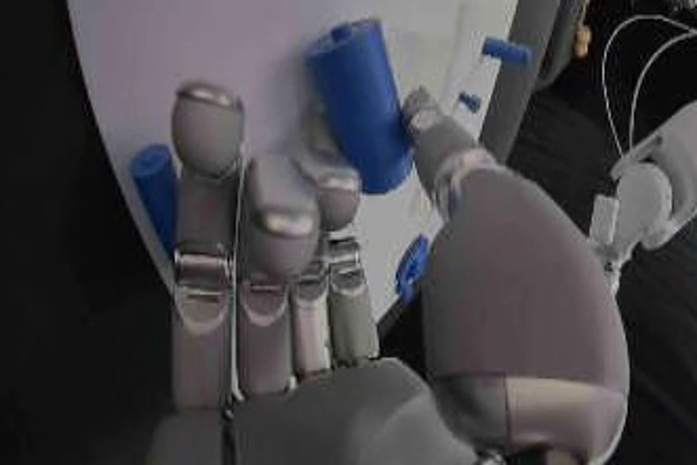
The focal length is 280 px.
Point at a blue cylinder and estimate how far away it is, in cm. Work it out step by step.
Position in the image: (361, 99)
Endpoints: (325, 119), (398, 100)
Size in the image = √((398 - 325)² + (119 - 100)²) = 75 px
Actual size ≈ 3.4 cm
Distance from the camera = focal length × actual size / size in the image = 280 × 3.4 / 75 = 12.7 cm
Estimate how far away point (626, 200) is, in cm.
27.3
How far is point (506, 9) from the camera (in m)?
0.265
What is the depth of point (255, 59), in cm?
9.8
